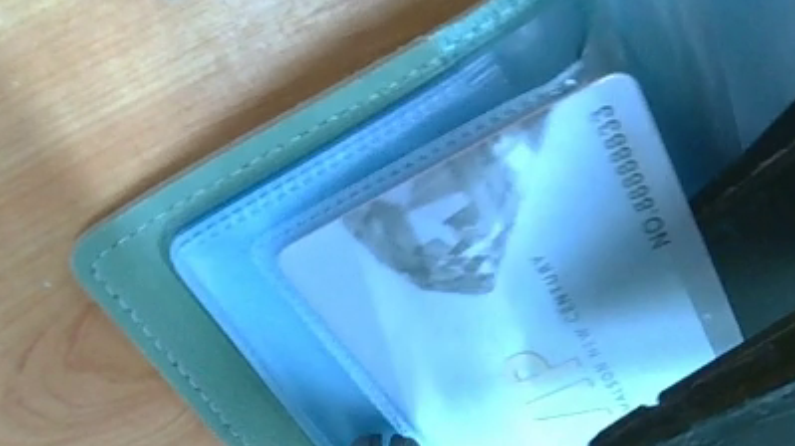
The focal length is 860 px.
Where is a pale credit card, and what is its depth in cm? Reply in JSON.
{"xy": [513, 293], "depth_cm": 13.2}
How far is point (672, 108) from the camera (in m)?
0.141
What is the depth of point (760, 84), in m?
0.145
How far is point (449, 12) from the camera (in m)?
0.125
